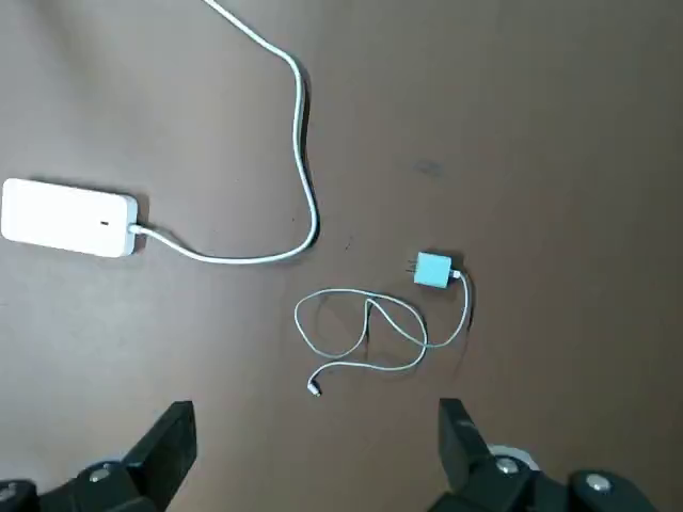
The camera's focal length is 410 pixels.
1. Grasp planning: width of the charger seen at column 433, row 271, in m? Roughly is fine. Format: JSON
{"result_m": 0.05}
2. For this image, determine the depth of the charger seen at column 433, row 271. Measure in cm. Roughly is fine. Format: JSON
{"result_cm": 55}
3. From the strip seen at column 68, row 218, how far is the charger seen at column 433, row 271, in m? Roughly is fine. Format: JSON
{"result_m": 0.51}
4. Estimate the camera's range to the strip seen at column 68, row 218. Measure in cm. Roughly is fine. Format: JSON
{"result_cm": 57}
